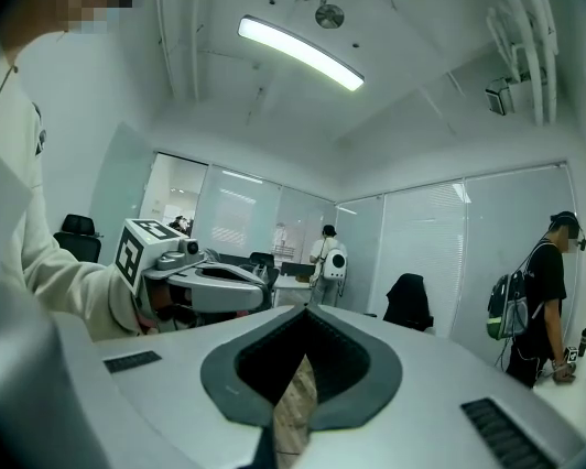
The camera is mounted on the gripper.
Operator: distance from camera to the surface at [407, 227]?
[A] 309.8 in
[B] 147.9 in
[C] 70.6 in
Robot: [C]
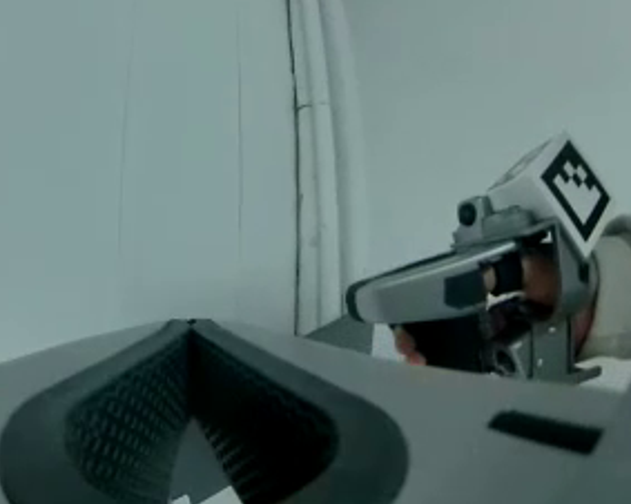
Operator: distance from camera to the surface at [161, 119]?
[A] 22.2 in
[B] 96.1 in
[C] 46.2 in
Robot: [A]
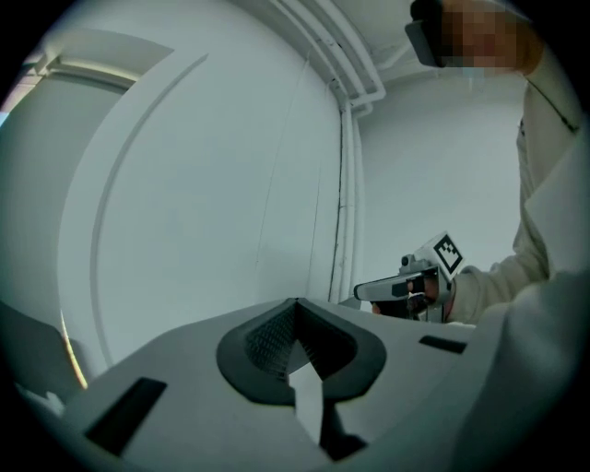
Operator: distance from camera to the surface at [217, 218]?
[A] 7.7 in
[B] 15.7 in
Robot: [B]
